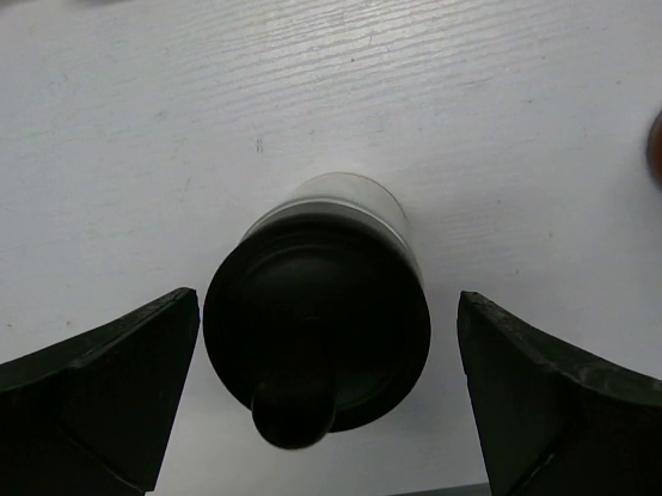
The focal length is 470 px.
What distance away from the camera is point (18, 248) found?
246 mm

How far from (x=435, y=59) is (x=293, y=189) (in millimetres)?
88

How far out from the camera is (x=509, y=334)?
0.339 ft

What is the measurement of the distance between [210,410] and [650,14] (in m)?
0.28

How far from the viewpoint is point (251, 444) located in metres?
0.26

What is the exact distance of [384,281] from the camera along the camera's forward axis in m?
0.11

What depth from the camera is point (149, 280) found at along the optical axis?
244 millimetres

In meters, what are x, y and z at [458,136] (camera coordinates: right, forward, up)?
(0.059, 0.214, 0.051)

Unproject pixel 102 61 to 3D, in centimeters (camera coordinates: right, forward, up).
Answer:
(-10.7, 21.9, 8.7)

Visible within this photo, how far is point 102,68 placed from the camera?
220mm

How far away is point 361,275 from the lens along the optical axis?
0.11 metres

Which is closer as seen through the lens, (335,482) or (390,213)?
(390,213)

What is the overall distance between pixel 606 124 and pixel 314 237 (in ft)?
0.54

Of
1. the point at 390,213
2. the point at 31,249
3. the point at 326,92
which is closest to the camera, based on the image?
the point at 390,213

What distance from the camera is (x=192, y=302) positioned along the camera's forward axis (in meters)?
0.15

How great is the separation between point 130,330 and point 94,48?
17.1 centimetres

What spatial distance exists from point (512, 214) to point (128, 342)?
17.9 centimetres

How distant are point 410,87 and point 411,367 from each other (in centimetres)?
13.7

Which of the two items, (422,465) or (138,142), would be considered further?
(422,465)

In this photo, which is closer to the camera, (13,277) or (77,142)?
(77,142)

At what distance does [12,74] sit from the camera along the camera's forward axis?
0.737ft

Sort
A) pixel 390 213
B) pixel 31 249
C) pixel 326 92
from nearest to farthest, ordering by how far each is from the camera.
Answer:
1. pixel 390 213
2. pixel 326 92
3. pixel 31 249

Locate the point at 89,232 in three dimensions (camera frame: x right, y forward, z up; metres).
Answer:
(-0.123, 0.241, 0.008)
